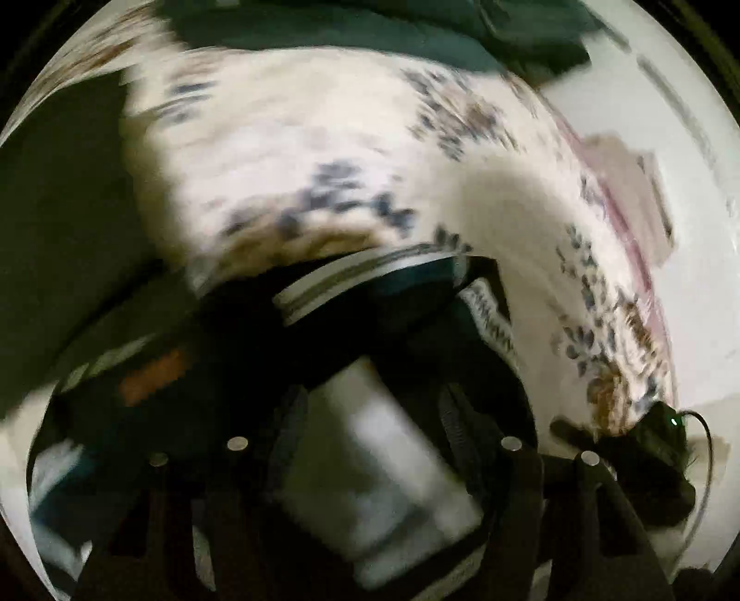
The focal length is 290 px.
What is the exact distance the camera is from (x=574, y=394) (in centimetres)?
24.8

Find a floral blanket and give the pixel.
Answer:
(295, 153)

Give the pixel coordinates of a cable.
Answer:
(710, 469)

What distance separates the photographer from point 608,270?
333 millimetres

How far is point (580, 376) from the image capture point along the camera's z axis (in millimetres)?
257

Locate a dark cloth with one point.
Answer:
(60, 199)

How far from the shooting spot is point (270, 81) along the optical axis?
222 millimetres
